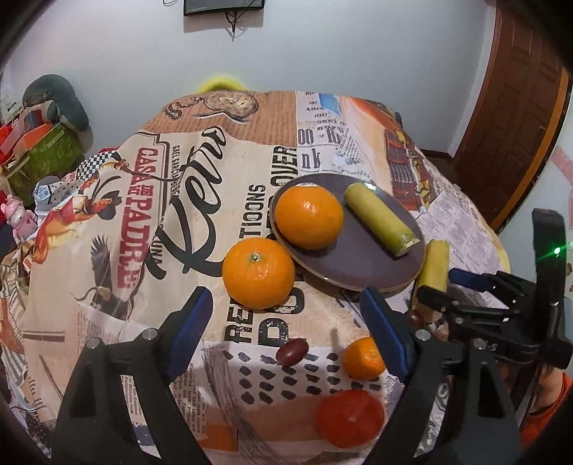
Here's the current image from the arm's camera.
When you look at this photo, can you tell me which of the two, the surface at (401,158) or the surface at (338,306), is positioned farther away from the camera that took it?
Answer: The surface at (401,158)
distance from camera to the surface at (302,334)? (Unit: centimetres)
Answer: Approximately 17.5 cm
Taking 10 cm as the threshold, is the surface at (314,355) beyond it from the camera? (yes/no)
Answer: Yes
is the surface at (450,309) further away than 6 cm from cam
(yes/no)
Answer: Yes
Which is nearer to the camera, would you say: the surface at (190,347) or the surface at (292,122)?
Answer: The surface at (190,347)
